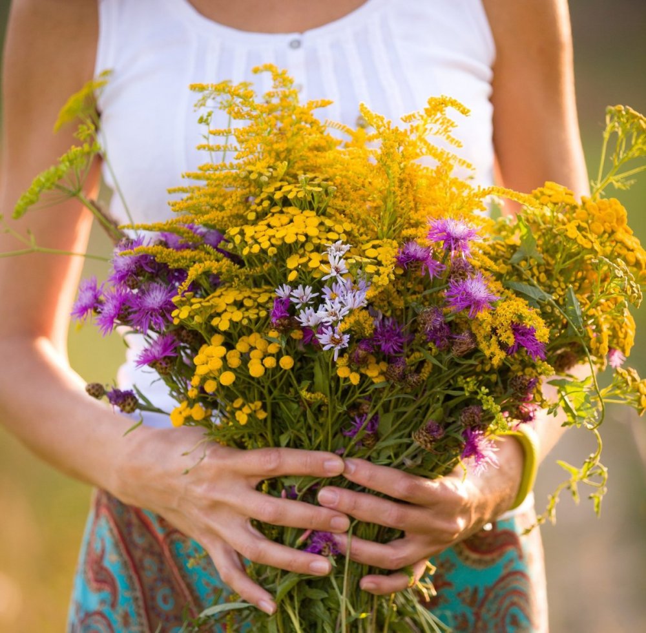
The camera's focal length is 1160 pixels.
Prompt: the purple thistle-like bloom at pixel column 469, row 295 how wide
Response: 3.2 centimeters.

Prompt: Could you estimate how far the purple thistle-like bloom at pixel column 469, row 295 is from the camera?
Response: 67.4 centimeters.

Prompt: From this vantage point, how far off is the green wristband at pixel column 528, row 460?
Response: 84.4 centimeters.

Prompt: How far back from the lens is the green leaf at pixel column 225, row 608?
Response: 78.7 centimeters.

